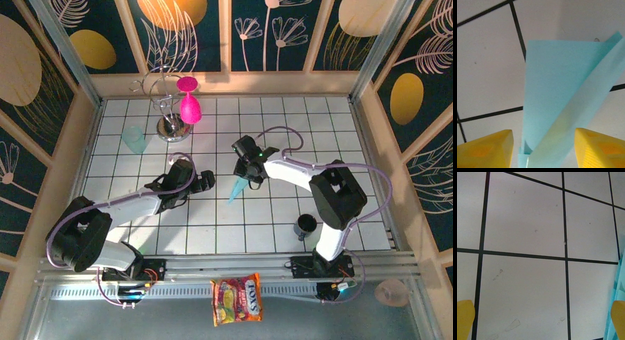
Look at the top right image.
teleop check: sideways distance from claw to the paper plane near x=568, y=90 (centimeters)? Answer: Right 2.3 cm
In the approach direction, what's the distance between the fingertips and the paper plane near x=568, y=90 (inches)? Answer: Roughly 1.5 in
